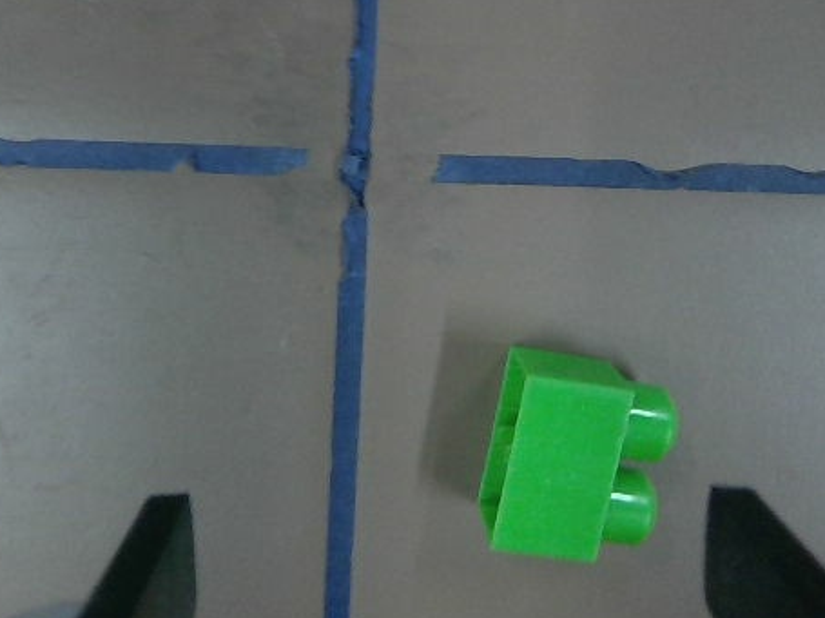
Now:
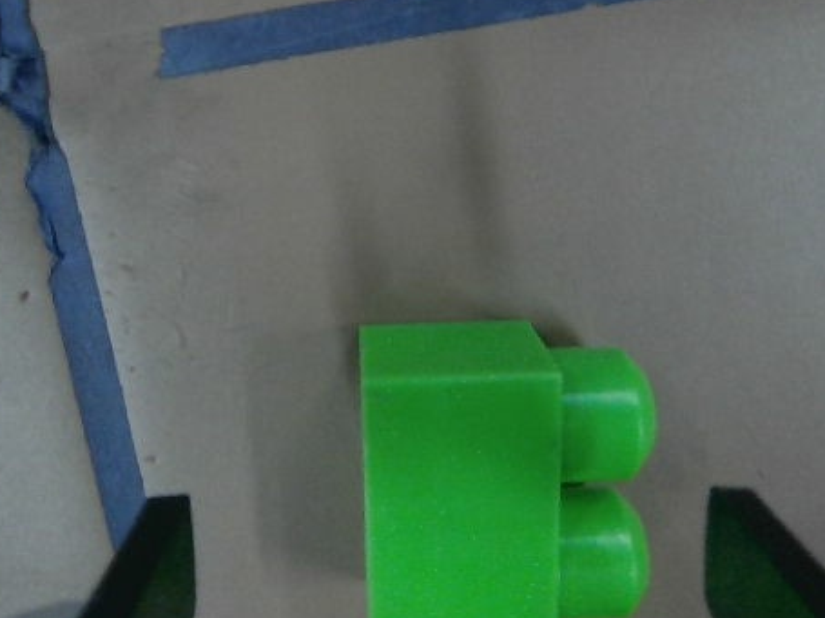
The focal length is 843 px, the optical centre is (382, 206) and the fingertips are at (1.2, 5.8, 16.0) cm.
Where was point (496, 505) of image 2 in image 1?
[582, 463]
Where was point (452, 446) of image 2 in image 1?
[567, 424]
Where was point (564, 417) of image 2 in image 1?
[628, 420]
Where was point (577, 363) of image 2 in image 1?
[638, 391]
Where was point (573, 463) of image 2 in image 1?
[626, 448]
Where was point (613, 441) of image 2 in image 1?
[651, 440]
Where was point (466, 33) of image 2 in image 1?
[610, 190]
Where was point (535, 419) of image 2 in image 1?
[614, 418]
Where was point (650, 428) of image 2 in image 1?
[674, 437]
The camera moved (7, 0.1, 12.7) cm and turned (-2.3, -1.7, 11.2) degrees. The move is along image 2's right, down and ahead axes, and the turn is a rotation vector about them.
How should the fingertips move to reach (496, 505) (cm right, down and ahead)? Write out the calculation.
Match in image 1: (582, 463)
Lens distortion: small
With the camera's turn undone = (582, 463) rotated by (2.3, 1.7, -11.2) degrees = (649, 383)
Parallax in x = 649 − 496 = 153 px
Pixels from centre = 649 − 382 = 267 px
Depth = (focal length × move right − pixels from centre × move ahead) ÷ parallax = (843 × 7 − 267 × 12.7) ÷ 153 = (5901 − 3390.9) ÷ 153 = 2510.1 ÷ 153 = 16.4 cm
Right of the camera = (x − centre x) × depth ÷ focal length = (496 − 382) × 16.4 ÷ 843 = 2.2 cm
Down from the camera = (y − centre y) × depth ÷ focal length = (505 − 206) × 16.4 ÷ 843 = 5.8 cm
Offset = (right, down, depth) − fingertips = (2.2, 5.8, 16.4) − (1.2, 5.8, 16.0) = (1.0, 0.0, 0.4) cm
If I closed now, would that point be between the fingertips? yes
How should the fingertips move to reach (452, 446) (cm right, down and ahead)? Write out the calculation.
Match in image 1: (567, 424)
Lens distortion: small
With the camera's turn undone = (567, 424) rotated by (2.3, 1.7, -11.2) degrees = (627, 348)
Parallax in x = 627 − 452 = 175 px
Pixels from centre = 627 − 382 = 245 px
Depth = (focal length × move right − pixels from centre × move ahead) ÷ parallax = (843 × 7 − 245 × 12.7) ÷ 175 = (5901 − 3111.5) ÷ 175 = 2789.5 ÷ 175 = 15.9 cm
Right of the camera = (x − centre x) × depth ÷ focal length = (452 − 382) × 15.9 ÷ 843 = 1.3 cm
Down from the camera = (y − centre y) × depth ÷ focal length = (446 − 206) × 15.9 ÷ 843 = 4.5 cm
Offset = (right, down, depth) − fingertips = (1.3, 4.5, 15.9) − (1.2, 5.8, 16.0) = (0.1, -1.3, -0.1) cm
If I closed now, would that point be between the fingertips? maybe
